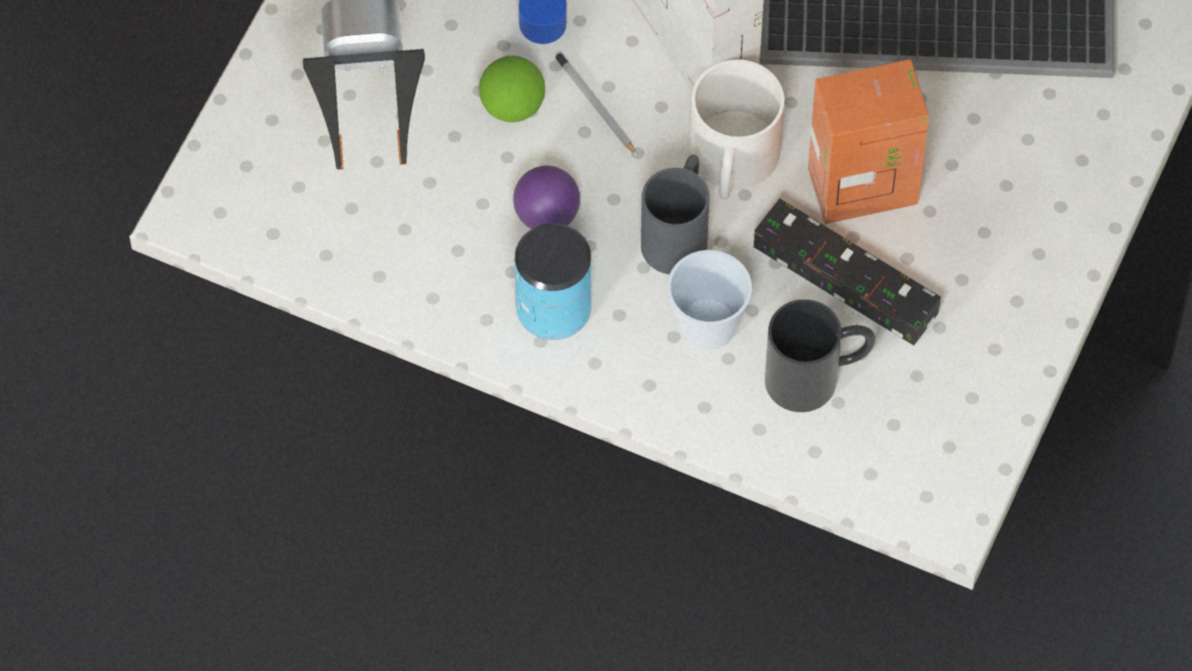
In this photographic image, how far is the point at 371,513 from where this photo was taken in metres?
5.452

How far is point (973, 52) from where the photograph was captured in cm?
463.1

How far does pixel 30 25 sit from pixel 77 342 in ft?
1.492

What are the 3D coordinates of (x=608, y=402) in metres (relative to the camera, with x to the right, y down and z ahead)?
(0.012, 0.065, 4.464)

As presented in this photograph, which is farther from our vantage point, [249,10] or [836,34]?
[249,10]

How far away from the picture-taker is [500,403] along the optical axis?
18.112ft

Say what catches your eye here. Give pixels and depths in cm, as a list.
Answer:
- box (868, 140): 442.5 cm

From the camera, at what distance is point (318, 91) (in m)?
4.453

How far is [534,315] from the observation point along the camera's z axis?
14.620 ft

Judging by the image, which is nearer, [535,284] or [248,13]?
[535,284]

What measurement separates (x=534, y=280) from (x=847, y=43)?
1.502 ft

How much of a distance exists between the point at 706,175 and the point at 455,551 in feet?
3.255

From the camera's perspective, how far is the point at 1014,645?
537.5 cm

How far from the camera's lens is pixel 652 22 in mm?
4640

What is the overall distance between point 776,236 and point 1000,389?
26.6 cm

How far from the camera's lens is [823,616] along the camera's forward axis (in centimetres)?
539.2

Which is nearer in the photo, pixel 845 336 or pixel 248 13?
pixel 845 336

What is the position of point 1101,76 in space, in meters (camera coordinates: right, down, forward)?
(0.509, -0.261, 4.628)
